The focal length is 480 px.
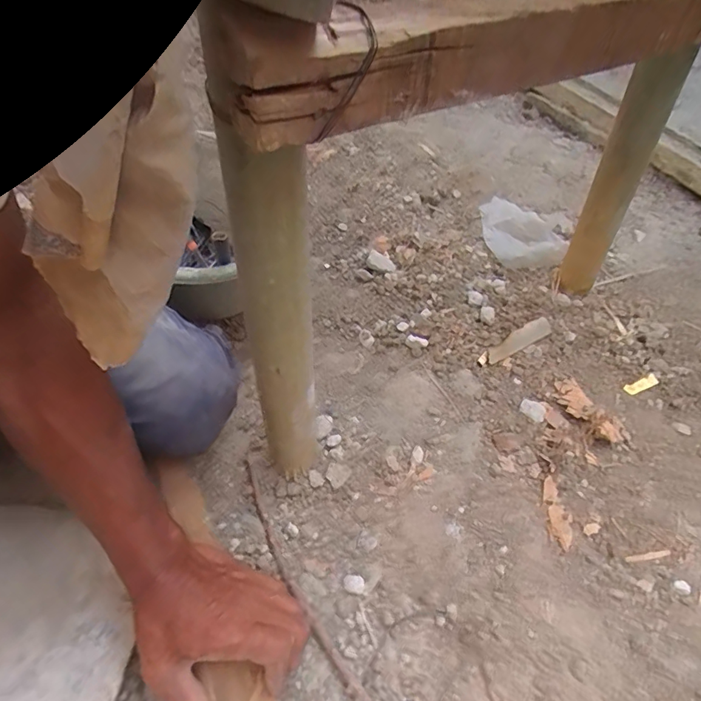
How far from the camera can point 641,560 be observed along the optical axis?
52.1cm

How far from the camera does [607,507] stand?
558 millimetres

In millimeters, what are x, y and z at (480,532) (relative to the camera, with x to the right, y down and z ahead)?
(146, 202, 533)

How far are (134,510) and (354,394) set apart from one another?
318mm

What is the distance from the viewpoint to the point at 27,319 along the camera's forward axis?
332 millimetres

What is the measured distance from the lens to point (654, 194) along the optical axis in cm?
96.1

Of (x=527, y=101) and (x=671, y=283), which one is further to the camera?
(x=527, y=101)

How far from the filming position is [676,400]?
65.2 cm

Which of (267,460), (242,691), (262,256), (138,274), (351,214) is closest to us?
(138,274)

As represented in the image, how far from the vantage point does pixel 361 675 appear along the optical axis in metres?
0.449

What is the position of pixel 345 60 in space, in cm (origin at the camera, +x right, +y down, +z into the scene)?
(-0.2, -15.0, 24.3)

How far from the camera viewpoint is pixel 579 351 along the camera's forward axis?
27.55 inches

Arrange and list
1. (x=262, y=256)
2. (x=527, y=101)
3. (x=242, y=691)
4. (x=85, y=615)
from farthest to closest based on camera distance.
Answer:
(x=527, y=101), (x=85, y=615), (x=242, y=691), (x=262, y=256)

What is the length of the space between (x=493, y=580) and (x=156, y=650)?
0.321m

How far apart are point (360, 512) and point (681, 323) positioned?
22.81 inches

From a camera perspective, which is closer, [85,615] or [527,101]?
[85,615]

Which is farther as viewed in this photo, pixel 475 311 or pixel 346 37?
pixel 475 311

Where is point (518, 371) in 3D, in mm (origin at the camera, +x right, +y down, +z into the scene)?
(240, 29, 675)

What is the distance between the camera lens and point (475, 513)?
54.8 cm

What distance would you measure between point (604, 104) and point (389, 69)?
102.4cm

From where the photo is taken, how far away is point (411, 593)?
494 mm

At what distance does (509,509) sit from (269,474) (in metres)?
0.282

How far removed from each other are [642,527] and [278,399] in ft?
1.452
